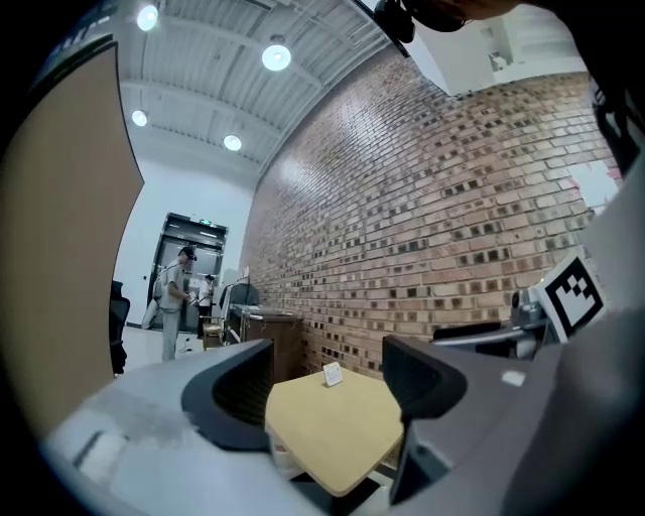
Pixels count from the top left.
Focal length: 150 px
Looking at this photo, what's the depth of the spot at pixel (x=356, y=137)? [centimetres] Round it. Spell it out. Answer: one hundred twenty-four centimetres
Compare the spot at pixel (x=338, y=194) with the spot at pixel (x=218, y=220): which one is closer to the camera? Answer: the spot at pixel (x=338, y=194)
Camera distance of the spot at pixel (x=242, y=198)? [centimetres] Round it. Spell it out. Answer: four hundred fifty-two centimetres
Which one is less deep in the scene, the spot at pixel (x=198, y=169) or the spot at pixel (x=453, y=153)? Answer: the spot at pixel (x=453, y=153)
What's the 3D distance the spot at pixel (x=218, y=220) to the spot at pixel (x=242, y=198)? [centimetres] Round it. Spell it out. Answer: one hundred thirteen centimetres
